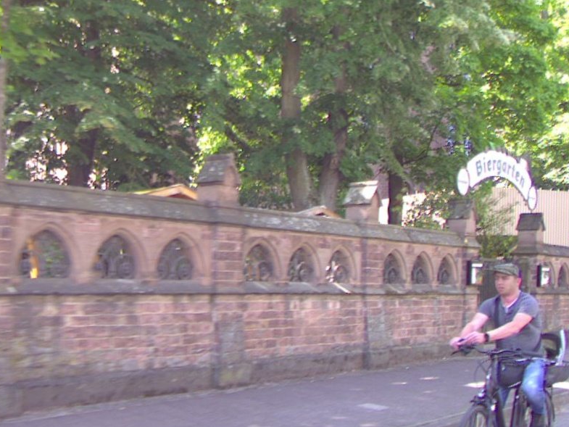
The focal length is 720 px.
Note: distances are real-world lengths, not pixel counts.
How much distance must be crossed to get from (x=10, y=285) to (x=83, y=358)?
1.22m

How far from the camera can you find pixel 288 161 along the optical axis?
15.2 metres

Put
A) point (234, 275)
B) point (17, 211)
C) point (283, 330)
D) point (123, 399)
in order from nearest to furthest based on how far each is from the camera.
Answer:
point (17, 211) → point (123, 399) → point (234, 275) → point (283, 330)

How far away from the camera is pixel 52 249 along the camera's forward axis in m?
7.26

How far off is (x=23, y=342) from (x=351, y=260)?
618 centimetres

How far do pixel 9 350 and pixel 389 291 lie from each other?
24.0ft

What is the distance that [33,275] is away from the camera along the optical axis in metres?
7.00

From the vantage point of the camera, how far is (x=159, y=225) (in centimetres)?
835

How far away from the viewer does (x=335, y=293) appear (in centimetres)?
1113

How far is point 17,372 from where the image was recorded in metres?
6.56

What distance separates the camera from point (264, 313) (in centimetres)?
975

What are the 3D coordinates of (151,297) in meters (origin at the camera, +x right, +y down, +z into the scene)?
(-1.51, 0.91, 8.14)

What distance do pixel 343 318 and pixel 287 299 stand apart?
145 cm

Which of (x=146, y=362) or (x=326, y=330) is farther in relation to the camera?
(x=326, y=330)

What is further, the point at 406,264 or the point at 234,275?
the point at 406,264

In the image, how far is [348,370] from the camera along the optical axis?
36.3 ft

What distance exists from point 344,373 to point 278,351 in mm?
1260

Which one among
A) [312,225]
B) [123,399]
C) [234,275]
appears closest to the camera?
[123,399]

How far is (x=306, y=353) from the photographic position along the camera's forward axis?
10457mm

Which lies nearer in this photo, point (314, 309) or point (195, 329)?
point (195, 329)

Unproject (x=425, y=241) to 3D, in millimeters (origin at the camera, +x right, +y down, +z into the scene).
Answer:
(2362, 508, 13450)

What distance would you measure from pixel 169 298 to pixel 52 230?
5.67 feet

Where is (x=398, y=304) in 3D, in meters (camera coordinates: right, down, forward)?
(1.83, 1.46, 12.62)
